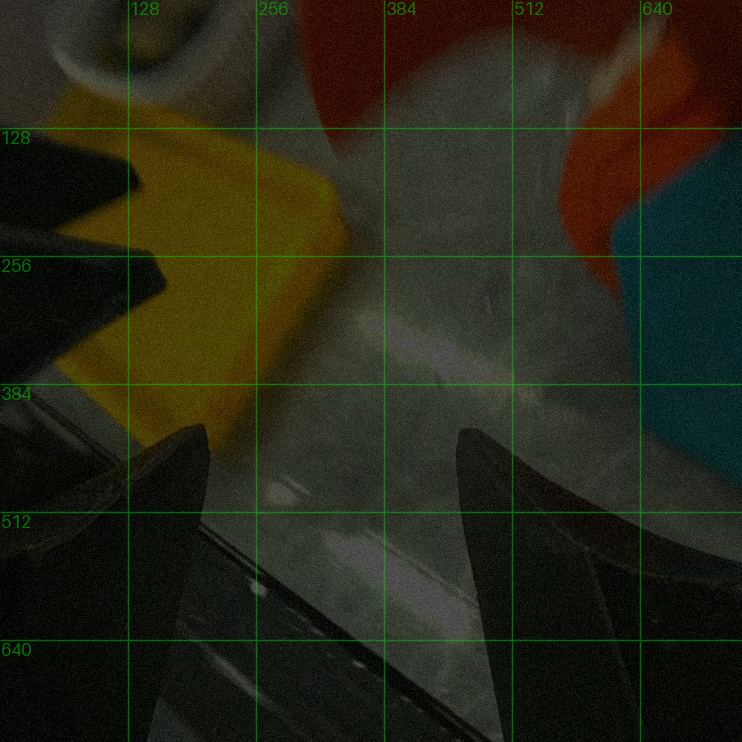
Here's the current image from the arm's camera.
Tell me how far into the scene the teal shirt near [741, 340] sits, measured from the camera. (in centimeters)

33.0cm.

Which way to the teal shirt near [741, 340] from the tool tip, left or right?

Right.

